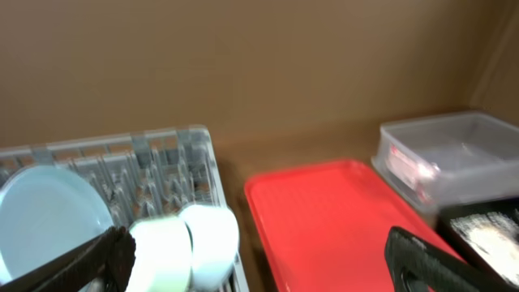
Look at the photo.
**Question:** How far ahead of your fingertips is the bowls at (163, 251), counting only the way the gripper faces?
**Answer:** 0.14 m

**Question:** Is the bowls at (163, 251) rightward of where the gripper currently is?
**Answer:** no

